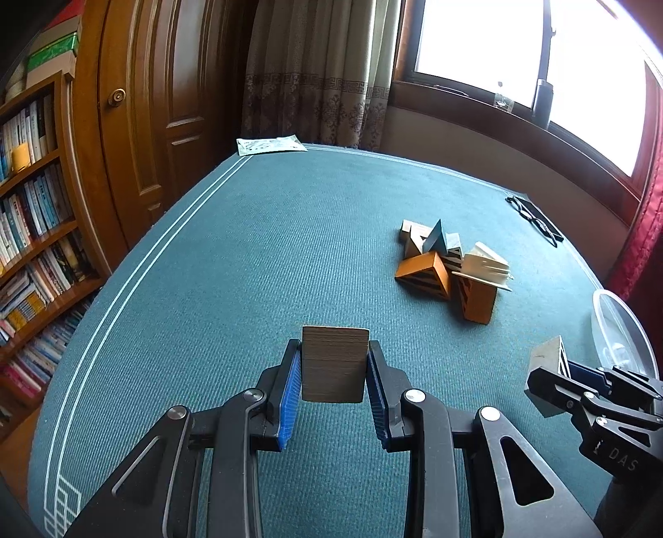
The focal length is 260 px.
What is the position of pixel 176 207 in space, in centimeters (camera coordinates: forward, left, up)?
(28.4, 20.7, 9.7)

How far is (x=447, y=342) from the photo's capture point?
0.186 meters

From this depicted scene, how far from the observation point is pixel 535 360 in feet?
0.417

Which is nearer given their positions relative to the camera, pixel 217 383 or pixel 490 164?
pixel 217 383

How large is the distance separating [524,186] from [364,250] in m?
0.775

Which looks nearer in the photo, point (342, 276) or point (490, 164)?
point (342, 276)

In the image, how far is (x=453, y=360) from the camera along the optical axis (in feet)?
0.570

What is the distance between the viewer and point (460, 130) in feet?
2.251

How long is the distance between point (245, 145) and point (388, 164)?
315mm

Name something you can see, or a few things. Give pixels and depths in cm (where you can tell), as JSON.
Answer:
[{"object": "green table", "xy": [249, 257], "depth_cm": 23.2}, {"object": "plain wooden block", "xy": [335, 364], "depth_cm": 10.8}, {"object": "bookshelf", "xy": [33, 232]}, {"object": "paper packet", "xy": [269, 145], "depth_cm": 49.0}]

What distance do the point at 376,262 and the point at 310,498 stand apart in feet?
0.682

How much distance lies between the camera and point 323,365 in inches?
4.27

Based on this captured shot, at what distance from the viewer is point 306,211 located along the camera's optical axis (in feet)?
1.002

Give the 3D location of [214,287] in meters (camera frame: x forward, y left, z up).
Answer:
(0.199, 0.099, -0.005)

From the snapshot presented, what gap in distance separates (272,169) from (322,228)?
0.667 ft

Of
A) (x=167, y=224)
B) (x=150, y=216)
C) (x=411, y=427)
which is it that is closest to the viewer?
(x=411, y=427)

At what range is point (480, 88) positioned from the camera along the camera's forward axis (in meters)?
0.592

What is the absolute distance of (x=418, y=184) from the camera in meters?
0.432
